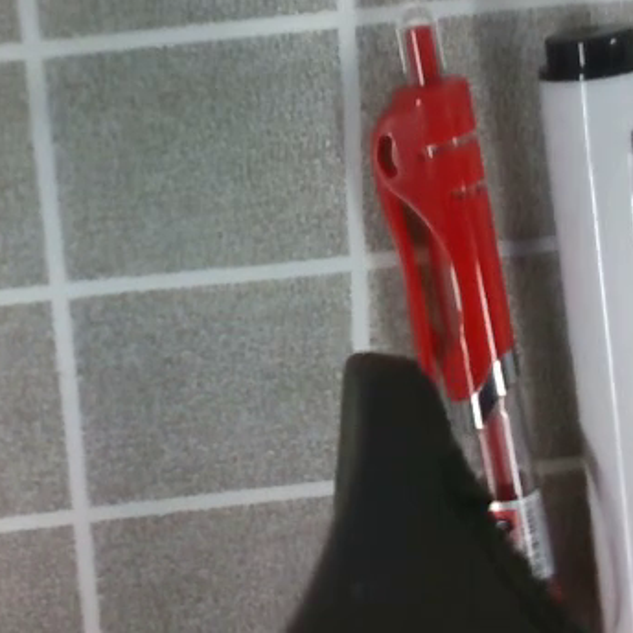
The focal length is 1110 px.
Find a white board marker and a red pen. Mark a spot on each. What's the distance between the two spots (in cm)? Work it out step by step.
White board marker: pixel (619, 284), depth ≈ 16.6 cm
Red pen: pixel (444, 236), depth ≈ 16.6 cm
Difference across the image ≈ 2.7 cm
Depth difference = 16.6 - 16.6 = 0.0 cm
Total distance = sqrt(difference across the image^2 + depth difference^2) = sqrt(2.7^2 + 0.0^2) = 2.7 cm
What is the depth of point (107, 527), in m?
0.18
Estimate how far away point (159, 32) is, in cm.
16.7
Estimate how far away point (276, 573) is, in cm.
18.6
